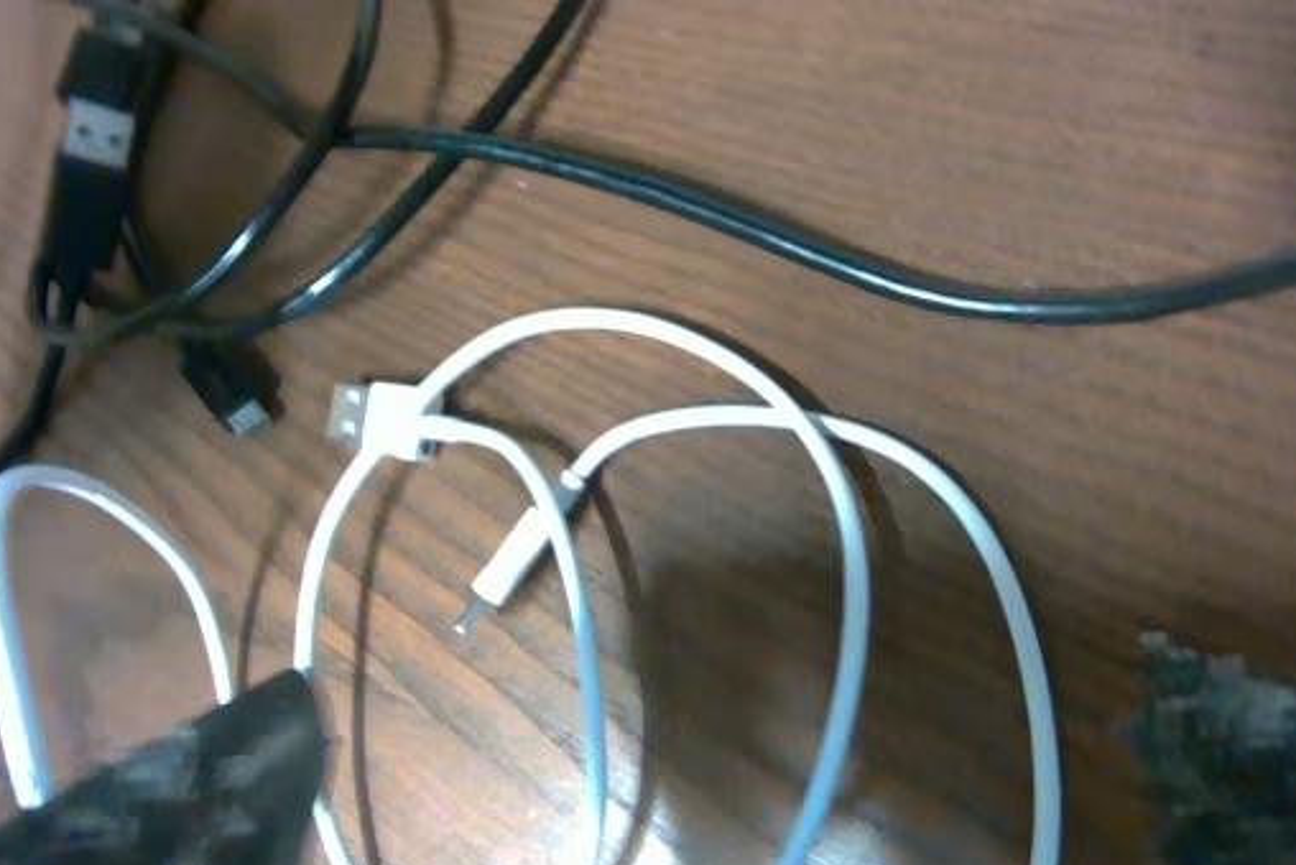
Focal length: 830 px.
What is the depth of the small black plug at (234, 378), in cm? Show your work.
Actual size ≈ 1.5 cm
Edges: (206, 401), (261, 357)
Apparent size = √((261 - 206)² + (401 - 357)²) = 70 px
Depth = focal length · actual size / apparent size = 830 · 1.5 / 70 = 17.8 cm
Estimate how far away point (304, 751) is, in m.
0.09
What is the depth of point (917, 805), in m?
0.11
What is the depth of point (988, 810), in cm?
10.8
